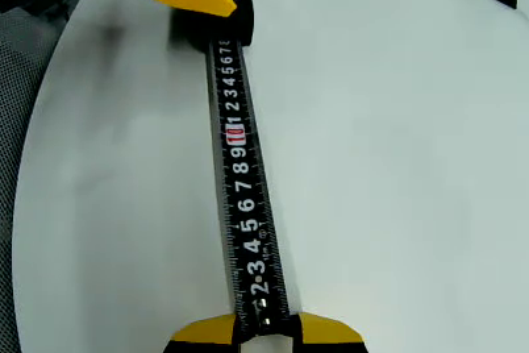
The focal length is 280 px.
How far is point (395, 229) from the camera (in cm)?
13.8
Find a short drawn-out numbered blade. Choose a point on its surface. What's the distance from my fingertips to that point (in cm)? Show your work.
Where the fingertips would meet: pixel (275, 303), depth ~ 12.5 cm
Short drawn-out numbered blade: pixel (251, 248), depth ~ 11.7 cm
Ahead = object depth - fingertip depth = 11.7 - 12.5 = -0.8 cm
Right of the fingertips ~ -1.1 cm
Down from the fingertips ~ -3.1 cm
Straight-line distance = sqrt(ahead**2 + right**2 + down**2) = sqrt((-0.8)**2 + (-1.1)**2 + (-3.1)**2) = 3.4 cm
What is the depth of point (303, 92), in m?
0.170
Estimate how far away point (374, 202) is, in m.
0.144
